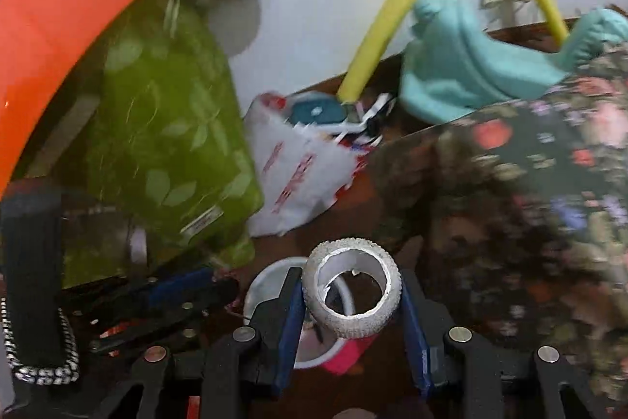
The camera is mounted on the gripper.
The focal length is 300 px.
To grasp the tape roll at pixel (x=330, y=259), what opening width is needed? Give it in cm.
3.6 centimetres
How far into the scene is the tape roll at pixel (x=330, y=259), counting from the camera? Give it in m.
0.113 metres
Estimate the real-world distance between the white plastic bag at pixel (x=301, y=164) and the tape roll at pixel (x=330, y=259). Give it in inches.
19.7 inches
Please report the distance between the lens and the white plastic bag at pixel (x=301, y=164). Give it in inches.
23.4 inches
